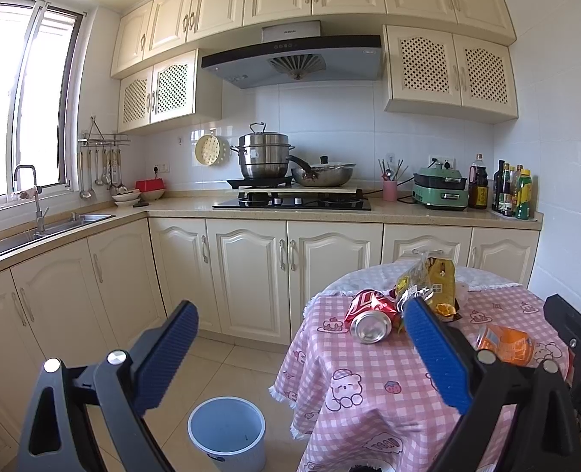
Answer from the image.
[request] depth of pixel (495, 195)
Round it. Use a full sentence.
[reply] The camera sees pixel (495, 195) at a depth of 105 cm.
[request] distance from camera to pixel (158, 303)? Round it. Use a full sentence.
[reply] Along the camera's viewing axis, pixel (158, 303) is 143 cm out.
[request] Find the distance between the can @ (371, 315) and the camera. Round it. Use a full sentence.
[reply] Along the camera's viewing axis, the can @ (371, 315) is 39 cm out.
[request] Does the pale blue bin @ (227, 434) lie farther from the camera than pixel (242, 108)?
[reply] no
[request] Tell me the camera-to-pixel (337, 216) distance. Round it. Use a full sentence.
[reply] Pixel (337, 216) is at a depth of 107 cm.
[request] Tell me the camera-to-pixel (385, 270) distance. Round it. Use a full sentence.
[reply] From the viewpoint of this photo, pixel (385, 270) is 69 cm away.
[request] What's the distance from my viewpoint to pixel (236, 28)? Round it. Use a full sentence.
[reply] The distance from the camera to pixel (236, 28) is 109 cm.
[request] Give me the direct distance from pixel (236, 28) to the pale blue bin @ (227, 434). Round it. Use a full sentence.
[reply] The 3D distance between pixel (236, 28) and the pale blue bin @ (227, 434) comes to 189 cm.
